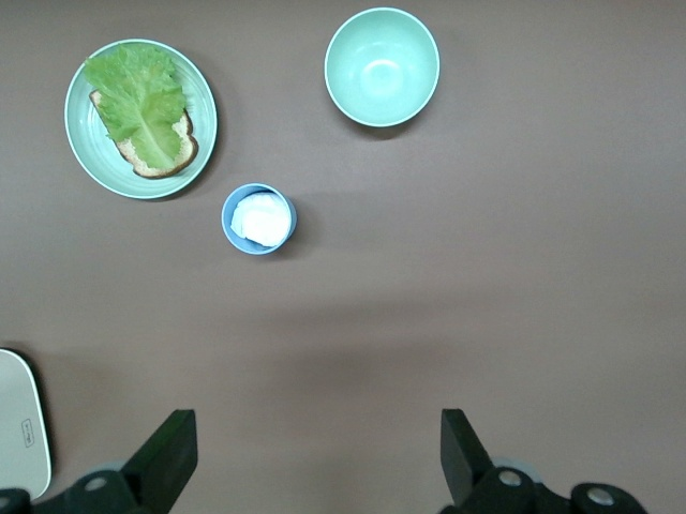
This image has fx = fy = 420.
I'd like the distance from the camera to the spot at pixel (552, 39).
522 mm

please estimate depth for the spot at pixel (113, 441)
612 mm

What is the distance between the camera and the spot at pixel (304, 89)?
541 mm

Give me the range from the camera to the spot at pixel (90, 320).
590 mm

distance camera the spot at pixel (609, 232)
548 mm

